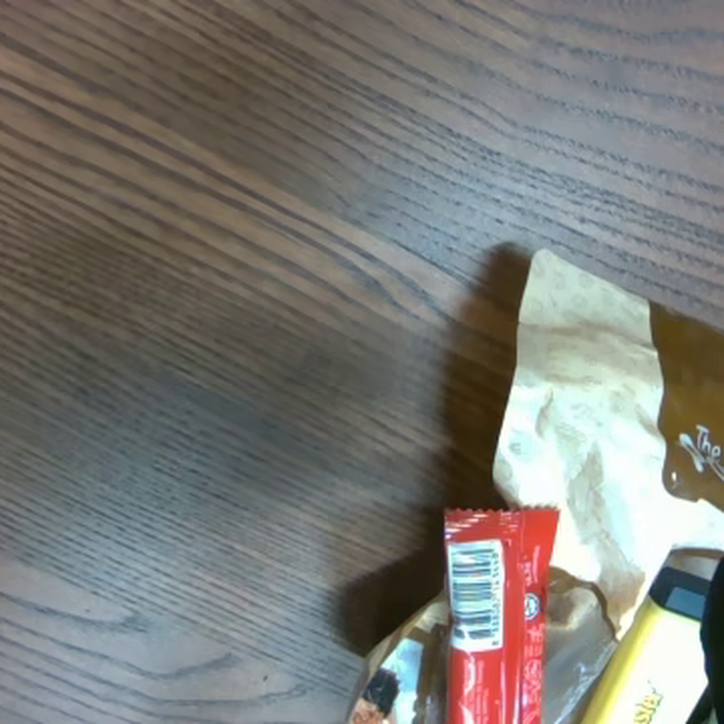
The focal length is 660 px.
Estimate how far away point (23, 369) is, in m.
0.219
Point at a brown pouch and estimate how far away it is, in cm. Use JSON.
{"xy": [686, 451], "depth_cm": 18.5}
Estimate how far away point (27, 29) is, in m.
0.196
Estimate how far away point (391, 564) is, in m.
0.239
